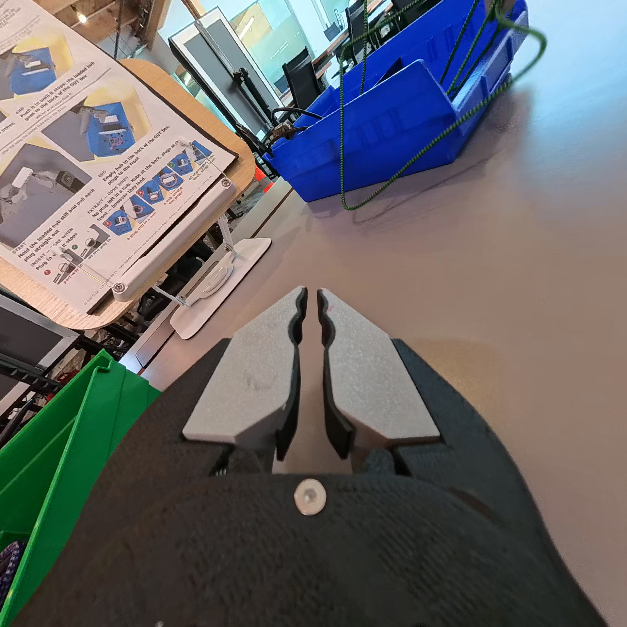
> Is pixel column 310, row 194 further away from the camera than pixel column 181, row 285?
no
> In three-dimensional space, how far apart are pixel column 181, row 285 and pixel column 609, row 136?
about 193.0 centimetres
> How far is pixel column 479, row 72 from where the picture was taken?
about 25.8 centimetres
> how far is it pixel column 479, row 72 to pixel column 38, row 18
about 56.7 centimetres
> Camera-to-pixel column 609, row 136 range?
about 18.9 centimetres
> What's the length of the vector from pixel column 285, row 245 to pixel column 476, row 119?
about 27.8 centimetres
